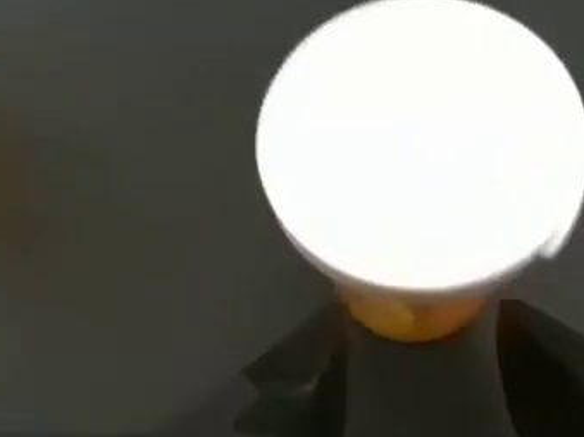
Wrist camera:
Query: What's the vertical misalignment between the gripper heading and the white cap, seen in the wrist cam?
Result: up: 4 centimetres
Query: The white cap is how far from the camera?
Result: roughly 8 centimetres
